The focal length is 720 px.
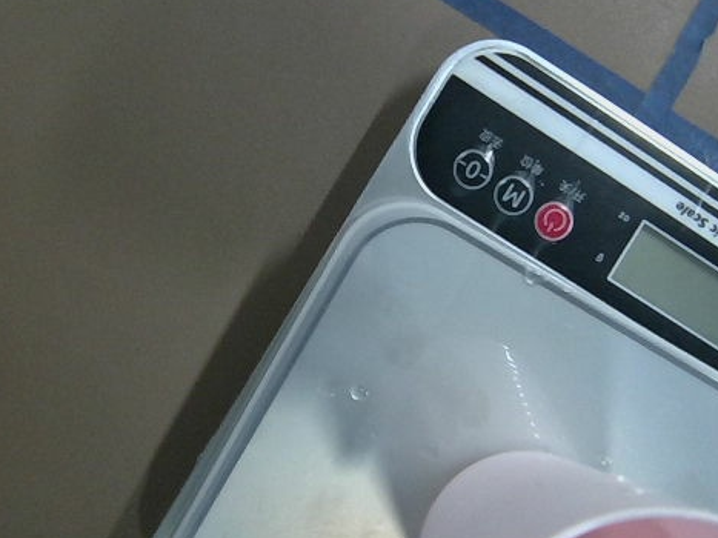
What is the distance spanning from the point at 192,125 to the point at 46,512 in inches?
5.14

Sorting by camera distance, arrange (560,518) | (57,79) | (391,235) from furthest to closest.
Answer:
(57,79), (391,235), (560,518)

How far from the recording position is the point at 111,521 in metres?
0.232

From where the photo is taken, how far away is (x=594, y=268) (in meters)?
0.213

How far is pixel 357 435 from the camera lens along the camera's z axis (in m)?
0.199

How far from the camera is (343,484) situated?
200 mm

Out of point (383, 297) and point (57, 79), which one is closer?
point (383, 297)

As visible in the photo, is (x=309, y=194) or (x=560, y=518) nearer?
(x=560, y=518)

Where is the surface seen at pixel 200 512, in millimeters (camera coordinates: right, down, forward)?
(-43, 66, 197)

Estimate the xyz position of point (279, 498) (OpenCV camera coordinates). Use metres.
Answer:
(-0.022, 0.063, 0.199)

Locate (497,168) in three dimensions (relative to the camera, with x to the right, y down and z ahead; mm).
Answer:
(41, -30, 208)

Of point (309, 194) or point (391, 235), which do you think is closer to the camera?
point (391, 235)

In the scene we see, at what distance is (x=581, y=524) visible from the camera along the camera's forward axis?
0.544 feet

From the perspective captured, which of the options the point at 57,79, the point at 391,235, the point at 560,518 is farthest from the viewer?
the point at 57,79

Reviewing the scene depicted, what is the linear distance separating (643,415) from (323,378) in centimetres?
9.3

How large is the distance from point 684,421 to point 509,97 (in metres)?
0.108

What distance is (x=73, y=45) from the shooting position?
0.218 metres

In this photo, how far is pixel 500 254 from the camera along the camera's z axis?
0.646 ft

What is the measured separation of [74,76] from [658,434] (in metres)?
0.204

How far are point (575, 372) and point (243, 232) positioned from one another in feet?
0.356

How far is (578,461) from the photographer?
0.205m

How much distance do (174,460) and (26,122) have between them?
11.4 centimetres

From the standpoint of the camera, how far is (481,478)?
0.645 feet
